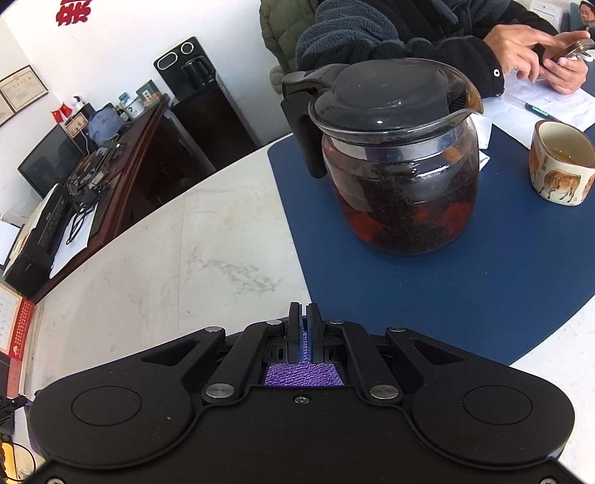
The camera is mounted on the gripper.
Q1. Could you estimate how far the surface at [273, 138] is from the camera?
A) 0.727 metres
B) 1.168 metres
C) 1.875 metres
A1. C) 1.875 metres

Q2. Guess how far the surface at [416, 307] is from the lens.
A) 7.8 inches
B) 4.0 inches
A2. A) 7.8 inches

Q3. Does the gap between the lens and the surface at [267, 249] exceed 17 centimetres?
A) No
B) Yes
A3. B) Yes

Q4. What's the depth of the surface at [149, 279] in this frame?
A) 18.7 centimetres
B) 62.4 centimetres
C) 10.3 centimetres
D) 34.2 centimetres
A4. D) 34.2 centimetres

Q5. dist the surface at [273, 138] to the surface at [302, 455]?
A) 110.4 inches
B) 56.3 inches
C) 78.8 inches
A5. C) 78.8 inches

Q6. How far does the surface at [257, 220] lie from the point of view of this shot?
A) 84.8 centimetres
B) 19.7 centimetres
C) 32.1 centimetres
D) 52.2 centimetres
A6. C) 32.1 centimetres

